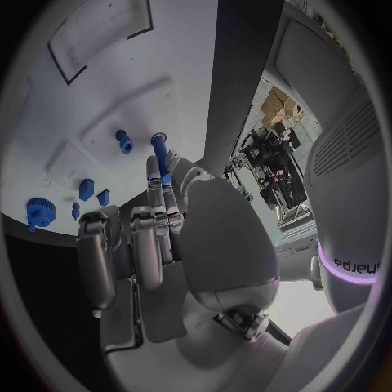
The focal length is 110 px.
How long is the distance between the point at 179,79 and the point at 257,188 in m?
3.108

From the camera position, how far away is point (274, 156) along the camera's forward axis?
2.054 metres

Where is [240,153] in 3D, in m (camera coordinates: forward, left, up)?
(2.256, -1.058, 0.761)

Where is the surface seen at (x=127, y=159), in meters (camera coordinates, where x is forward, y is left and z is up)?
(0.138, 0.093, 0.041)

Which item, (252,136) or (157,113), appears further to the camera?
(252,136)

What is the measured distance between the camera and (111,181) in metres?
0.149

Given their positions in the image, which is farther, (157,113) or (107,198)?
(107,198)

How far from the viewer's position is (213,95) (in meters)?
0.130

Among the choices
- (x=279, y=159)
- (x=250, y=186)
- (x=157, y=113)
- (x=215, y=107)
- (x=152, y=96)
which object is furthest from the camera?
(x=250, y=186)

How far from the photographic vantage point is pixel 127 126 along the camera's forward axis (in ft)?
0.331

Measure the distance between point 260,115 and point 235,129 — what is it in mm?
2003

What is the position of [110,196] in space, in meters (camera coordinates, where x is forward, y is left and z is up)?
(0.177, 0.159, -0.001)

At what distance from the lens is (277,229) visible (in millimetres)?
2544

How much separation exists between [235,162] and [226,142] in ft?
8.103

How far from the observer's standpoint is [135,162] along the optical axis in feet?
0.493

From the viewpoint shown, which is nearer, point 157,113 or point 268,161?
point 157,113

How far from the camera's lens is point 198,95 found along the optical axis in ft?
0.388

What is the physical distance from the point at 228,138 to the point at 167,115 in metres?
0.171

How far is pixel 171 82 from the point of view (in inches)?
3.55

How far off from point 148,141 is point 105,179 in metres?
0.088

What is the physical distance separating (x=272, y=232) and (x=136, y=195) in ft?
11.440

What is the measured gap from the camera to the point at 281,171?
1979 millimetres

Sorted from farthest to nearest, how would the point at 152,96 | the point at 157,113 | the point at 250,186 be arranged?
the point at 250,186
the point at 157,113
the point at 152,96
